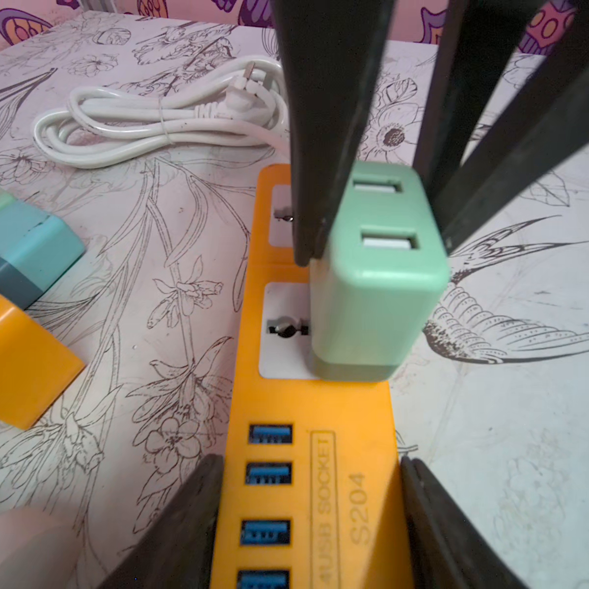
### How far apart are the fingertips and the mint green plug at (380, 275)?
Approx. 6.1 centimeters

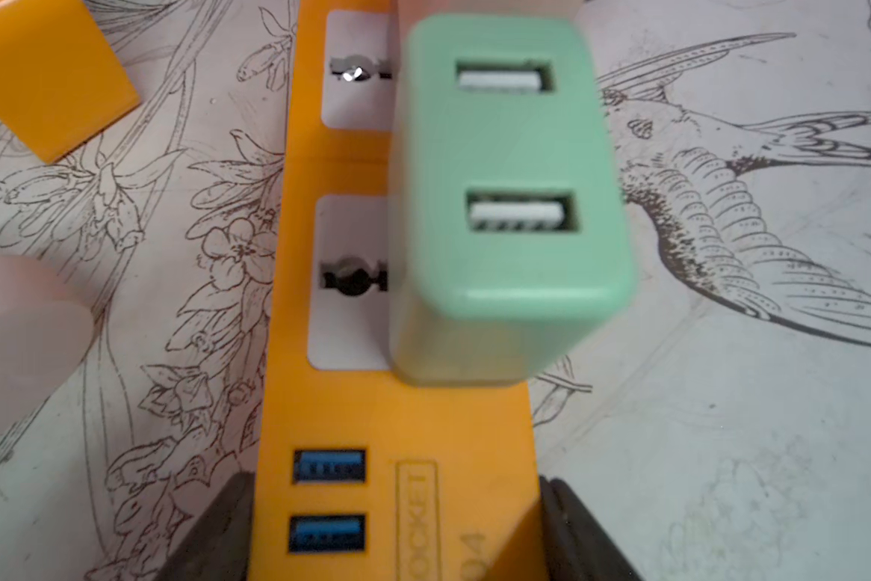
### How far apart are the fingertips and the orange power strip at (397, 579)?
Approx. 2.2 centimeters

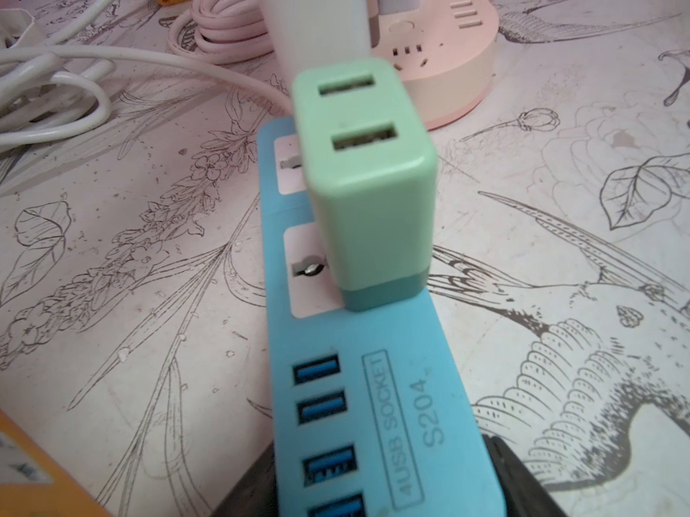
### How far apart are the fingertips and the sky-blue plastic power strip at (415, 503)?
Approx. 3.4 centimeters

